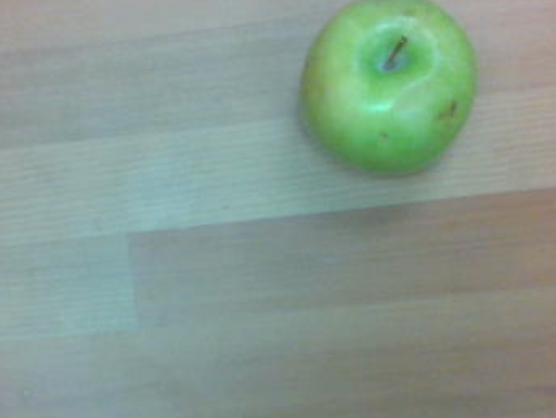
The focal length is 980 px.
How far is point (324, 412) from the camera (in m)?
0.418
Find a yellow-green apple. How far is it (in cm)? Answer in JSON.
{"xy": [387, 82], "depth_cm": 36.9}
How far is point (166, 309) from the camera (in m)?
0.421
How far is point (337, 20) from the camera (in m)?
0.381
